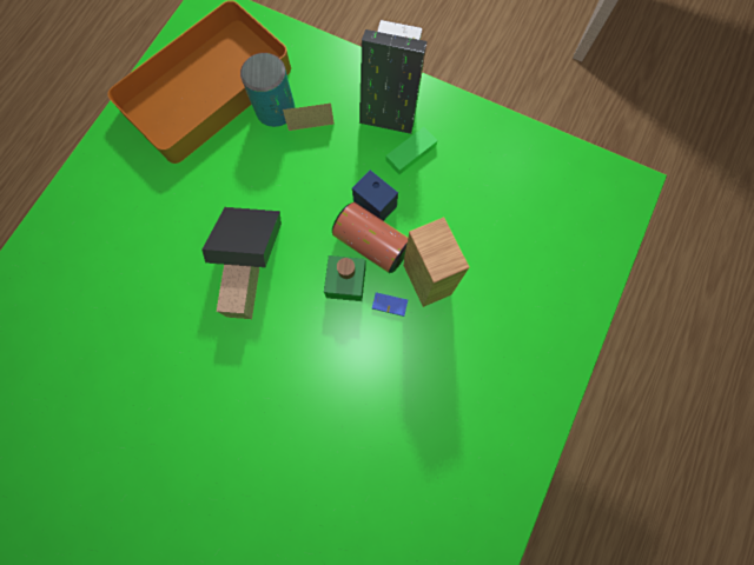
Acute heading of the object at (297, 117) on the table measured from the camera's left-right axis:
9°
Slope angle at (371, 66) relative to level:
75°
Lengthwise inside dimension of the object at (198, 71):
11 in
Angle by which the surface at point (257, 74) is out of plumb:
90°
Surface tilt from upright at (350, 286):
90°
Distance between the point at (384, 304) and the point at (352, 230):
5 in
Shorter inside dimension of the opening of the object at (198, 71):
6 in
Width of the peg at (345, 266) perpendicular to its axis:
1 in
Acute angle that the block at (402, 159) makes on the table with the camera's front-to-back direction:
50°
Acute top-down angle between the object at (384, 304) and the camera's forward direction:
76°
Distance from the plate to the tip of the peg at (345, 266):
1 in
